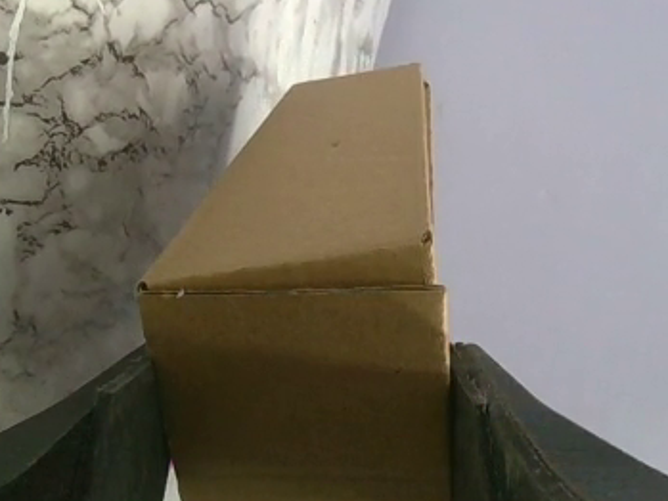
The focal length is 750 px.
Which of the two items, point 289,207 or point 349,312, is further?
point 289,207

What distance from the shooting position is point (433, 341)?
12.3cm

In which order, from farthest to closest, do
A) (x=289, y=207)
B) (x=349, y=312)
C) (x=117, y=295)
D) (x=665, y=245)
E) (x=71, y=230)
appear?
(x=665, y=245) > (x=117, y=295) > (x=71, y=230) > (x=289, y=207) > (x=349, y=312)

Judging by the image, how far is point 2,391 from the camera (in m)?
0.164

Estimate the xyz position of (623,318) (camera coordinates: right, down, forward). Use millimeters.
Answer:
(281, 66, 723)

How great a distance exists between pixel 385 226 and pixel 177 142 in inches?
4.82

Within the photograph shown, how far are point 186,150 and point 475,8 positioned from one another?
1.914 feet

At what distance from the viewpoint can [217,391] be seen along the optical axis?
0.428ft

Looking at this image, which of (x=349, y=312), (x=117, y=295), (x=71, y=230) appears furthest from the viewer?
(x=117, y=295)

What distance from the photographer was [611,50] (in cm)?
74.2

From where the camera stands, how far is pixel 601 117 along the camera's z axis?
2.421 ft

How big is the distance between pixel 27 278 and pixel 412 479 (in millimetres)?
93

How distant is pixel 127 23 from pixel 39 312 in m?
0.071

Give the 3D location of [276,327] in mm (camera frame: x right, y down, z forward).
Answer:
(-10, 13, 125)

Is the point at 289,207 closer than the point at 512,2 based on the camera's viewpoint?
Yes

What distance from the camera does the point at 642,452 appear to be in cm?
71.3

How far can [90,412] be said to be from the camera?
4.03 inches

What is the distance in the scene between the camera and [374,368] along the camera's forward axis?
0.126 m

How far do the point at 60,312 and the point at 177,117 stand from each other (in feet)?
0.245

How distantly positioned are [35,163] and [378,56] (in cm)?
63.6

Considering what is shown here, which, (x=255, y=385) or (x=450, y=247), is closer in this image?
(x=255, y=385)

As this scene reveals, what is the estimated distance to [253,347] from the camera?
12.7 cm

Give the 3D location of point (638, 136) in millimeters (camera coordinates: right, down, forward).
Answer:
(300, -112, 734)
